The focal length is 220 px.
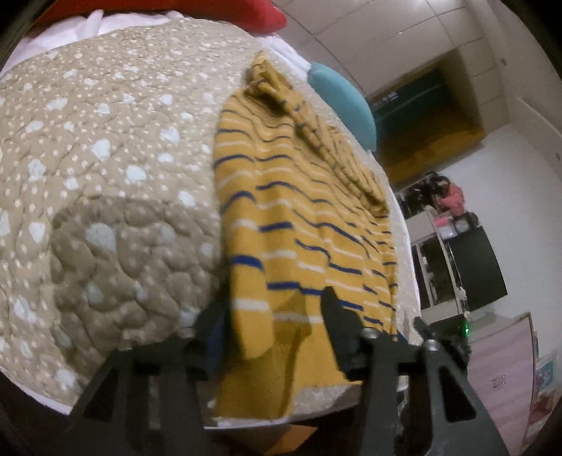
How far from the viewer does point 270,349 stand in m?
0.10

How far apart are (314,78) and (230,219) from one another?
0.81m

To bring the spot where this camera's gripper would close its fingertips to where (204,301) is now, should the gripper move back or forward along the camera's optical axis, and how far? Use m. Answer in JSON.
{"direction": "back", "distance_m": 0.026}

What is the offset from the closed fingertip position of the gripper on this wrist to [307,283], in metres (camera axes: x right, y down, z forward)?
(0.020, 0.000, 0.016)

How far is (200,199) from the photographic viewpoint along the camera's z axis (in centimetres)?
12.7

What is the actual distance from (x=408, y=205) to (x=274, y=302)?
101.51 inches

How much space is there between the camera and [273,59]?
0.43 meters

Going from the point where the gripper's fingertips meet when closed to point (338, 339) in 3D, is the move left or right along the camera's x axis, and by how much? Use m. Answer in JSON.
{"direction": "right", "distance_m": 0.026}

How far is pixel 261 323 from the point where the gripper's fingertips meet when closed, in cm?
3.2

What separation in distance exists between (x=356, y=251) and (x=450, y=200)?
2.31 m

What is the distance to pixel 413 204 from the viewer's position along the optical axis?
6.937 feet

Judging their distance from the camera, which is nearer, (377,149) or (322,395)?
(322,395)

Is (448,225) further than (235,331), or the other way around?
(448,225)

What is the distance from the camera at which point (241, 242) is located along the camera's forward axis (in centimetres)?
12.0

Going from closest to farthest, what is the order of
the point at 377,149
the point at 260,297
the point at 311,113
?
1. the point at 260,297
2. the point at 311,113
3. the point at 377,149

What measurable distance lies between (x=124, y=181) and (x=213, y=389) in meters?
0.12

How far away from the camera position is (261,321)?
102 mm

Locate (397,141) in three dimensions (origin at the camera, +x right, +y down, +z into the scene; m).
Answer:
(1.806, -1.400, 2.681)

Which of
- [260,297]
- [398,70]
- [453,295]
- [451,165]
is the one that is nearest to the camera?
[260,297]

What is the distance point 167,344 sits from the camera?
67 mm

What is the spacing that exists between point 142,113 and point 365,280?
10.59 inches

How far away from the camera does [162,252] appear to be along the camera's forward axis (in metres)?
0.09

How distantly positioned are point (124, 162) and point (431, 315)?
1.83 metres

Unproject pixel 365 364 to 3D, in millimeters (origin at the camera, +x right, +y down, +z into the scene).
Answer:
(33, 50, 66)

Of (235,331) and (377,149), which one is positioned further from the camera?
(377,149)

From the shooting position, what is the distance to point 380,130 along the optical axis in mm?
2880

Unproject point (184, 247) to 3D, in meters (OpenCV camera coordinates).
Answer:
(-0.049, 0.007, 0.105)
